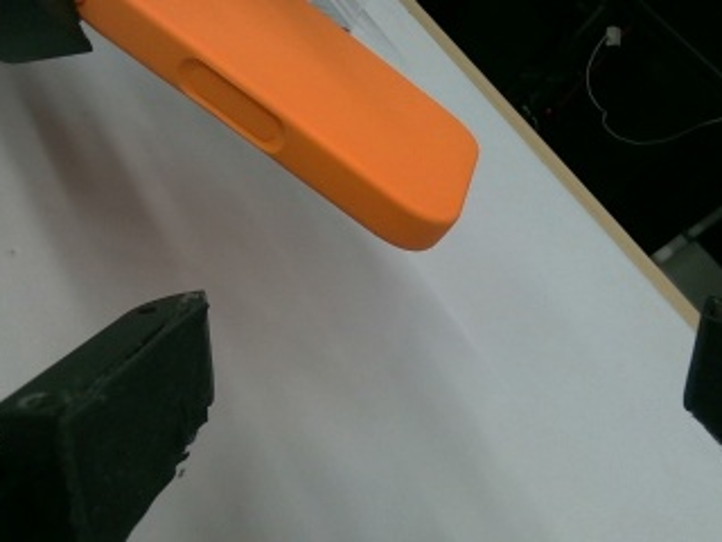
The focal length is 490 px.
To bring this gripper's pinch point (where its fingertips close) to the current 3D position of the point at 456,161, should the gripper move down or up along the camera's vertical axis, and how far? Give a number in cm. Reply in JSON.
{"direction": "up", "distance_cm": 3.6}

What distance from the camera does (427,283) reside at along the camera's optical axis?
0.791 ft

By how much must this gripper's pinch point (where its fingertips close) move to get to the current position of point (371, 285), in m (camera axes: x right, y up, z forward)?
(-0.013, 0.000, 0.111)

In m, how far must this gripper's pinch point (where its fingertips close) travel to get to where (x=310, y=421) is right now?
0.082

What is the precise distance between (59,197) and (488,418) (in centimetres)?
18.5

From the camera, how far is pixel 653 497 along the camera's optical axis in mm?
219

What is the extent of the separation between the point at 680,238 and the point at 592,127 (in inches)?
16.52

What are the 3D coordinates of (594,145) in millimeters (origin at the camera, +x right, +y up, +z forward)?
(683, 366, 1380)

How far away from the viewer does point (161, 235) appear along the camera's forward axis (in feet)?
0.622

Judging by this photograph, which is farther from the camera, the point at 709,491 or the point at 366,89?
the point at 709,491

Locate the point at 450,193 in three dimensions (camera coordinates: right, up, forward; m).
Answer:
(0.022, 0.019, 0.117)

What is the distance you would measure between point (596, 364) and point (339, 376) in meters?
0.161

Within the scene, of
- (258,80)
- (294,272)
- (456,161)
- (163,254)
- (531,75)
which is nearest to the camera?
(258,80)

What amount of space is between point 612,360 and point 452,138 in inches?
7.88

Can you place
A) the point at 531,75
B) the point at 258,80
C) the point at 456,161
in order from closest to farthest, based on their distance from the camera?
the point at 258,80
the point at 456,161
the point at 531,75

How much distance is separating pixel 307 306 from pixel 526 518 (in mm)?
118

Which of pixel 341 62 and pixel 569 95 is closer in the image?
pixel 341 62

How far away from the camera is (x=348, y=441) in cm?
17.1

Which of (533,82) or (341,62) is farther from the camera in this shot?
(533,82)

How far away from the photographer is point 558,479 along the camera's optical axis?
201 mm

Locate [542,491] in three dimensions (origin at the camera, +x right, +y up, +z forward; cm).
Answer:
(7.4, -9.0, 19.4)

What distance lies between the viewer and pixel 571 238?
1.131ft

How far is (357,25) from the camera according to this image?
0.394 metres

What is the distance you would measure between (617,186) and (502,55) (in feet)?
1.612

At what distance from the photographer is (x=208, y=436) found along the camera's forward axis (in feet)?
0.500

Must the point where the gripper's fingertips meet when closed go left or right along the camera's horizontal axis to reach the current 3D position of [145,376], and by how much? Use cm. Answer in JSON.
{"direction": "left", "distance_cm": 4.5}

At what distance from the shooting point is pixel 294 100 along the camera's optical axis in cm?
10.8
